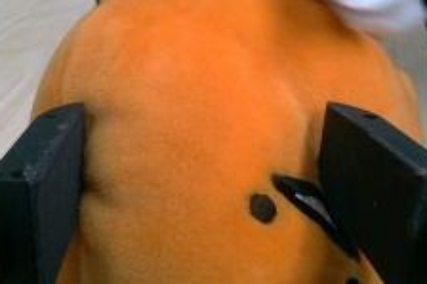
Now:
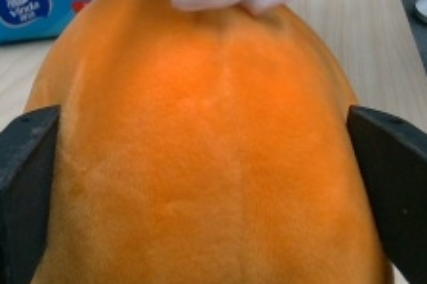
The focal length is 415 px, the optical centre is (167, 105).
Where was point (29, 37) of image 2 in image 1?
out of view
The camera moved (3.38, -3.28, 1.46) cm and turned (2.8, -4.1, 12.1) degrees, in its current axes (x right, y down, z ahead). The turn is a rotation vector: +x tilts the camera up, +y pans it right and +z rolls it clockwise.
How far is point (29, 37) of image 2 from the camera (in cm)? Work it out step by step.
In image 1: out of view, so can't triangulate
Depth ≈ 28.8 cm
